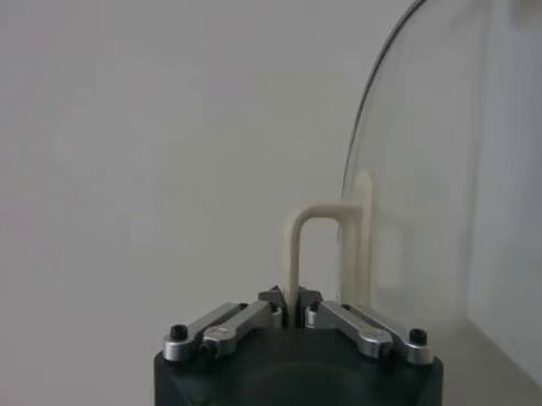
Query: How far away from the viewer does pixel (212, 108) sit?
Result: 0.552 metres
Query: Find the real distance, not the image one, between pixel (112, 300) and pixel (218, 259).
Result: 0.194 metres
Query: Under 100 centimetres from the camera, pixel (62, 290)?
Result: yes
